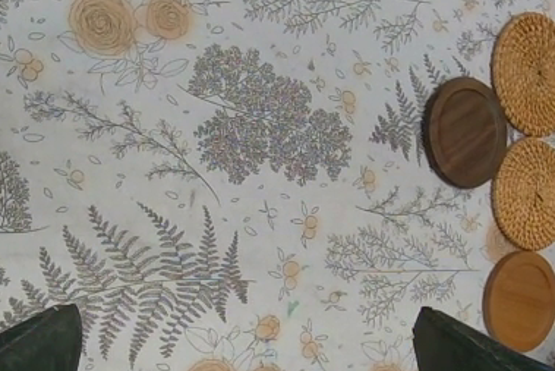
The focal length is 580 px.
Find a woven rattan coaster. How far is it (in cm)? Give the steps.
Position in the image: (533, 54)
Edges: (534, 13), (534, 135)
Size in the image = 135 - 13 = 122 px
Physical size: about 10.5 cm
Depth = focal length * physical size / size in the image = 580 * 10.5 / 122 = 49.9 cm
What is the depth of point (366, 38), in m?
0.424
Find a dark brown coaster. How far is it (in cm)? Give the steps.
Position in the image: (467, 135)
Edges: (461, 187), (473, 79)
Size in the image = sqrt((473 - 461)^2 + (187 - 79)^2) = 109 px
Physical size: about 8.9 cm
Depth = focal length * physical size / size in the image = 580 * 8.9 / 109 = 47.4 cm
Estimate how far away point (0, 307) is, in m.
0.322
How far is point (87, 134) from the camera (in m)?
0.338
